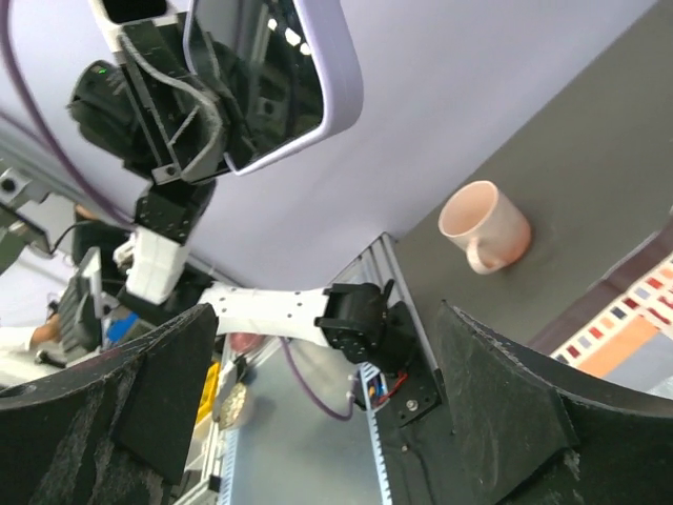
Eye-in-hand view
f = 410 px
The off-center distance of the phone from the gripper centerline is 0.5 inches to the left.
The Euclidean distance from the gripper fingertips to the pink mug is 15.4 inches.
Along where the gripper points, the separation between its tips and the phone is 1.5 inches.
